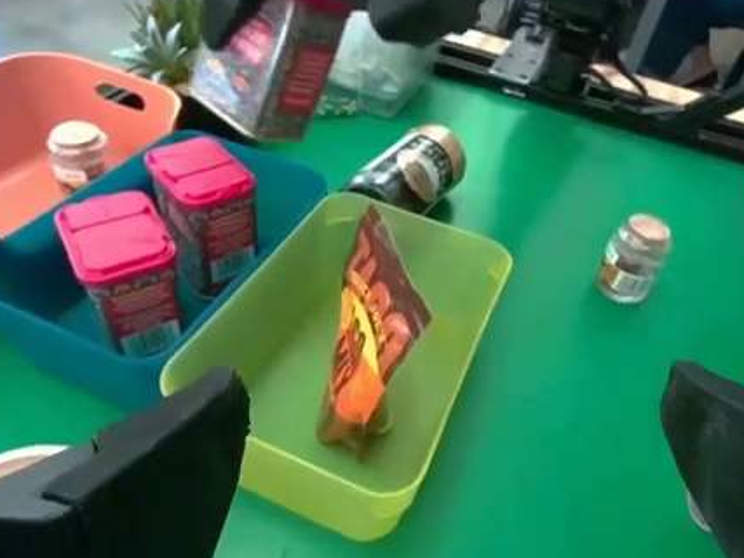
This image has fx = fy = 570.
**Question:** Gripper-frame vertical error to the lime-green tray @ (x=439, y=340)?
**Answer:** down: 101 millimeters

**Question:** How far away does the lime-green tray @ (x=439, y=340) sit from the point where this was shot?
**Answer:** 376 millimeters

